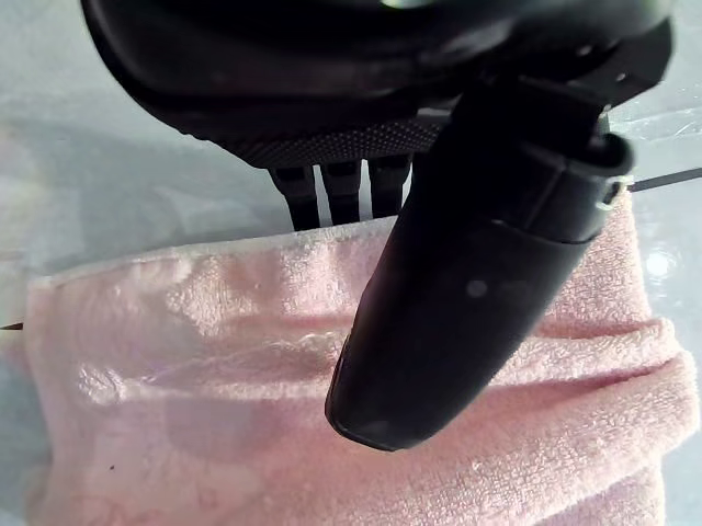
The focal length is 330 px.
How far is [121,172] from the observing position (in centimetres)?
18.6

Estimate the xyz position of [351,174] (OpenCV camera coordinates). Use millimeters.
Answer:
(-5, -36, 116)

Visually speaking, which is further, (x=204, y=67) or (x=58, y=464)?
(x=58, y=464)

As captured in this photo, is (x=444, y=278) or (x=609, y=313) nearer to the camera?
(x=444, y=278)

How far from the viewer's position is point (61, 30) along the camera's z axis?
178 millimetres

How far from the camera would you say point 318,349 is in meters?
0.134

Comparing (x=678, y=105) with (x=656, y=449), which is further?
(x=678, y=105)

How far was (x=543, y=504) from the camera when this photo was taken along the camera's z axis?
118mm

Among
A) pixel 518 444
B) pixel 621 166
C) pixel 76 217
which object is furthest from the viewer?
pixel 76 217

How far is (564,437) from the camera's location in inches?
4.73

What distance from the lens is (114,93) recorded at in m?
0.183

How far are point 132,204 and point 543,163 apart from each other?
8.46 inches

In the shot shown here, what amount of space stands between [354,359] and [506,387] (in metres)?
0.089

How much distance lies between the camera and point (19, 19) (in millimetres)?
176

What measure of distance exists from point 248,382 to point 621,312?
0.155 m

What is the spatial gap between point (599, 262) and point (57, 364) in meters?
0.229

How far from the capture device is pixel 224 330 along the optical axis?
0.451ft

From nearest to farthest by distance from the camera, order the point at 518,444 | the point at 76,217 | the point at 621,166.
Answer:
1. the point at 621,166
2. the point at 518,444
3. the point at 76,217

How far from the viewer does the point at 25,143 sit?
18.3cm

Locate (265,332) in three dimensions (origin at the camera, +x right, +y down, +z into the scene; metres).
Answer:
(-0.042, 0.023, 0.137)

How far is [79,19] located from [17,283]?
150mm

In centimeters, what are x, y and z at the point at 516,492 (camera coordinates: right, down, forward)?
(5.3, 7.7, 11.8)

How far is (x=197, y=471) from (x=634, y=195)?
27.2 centimetres
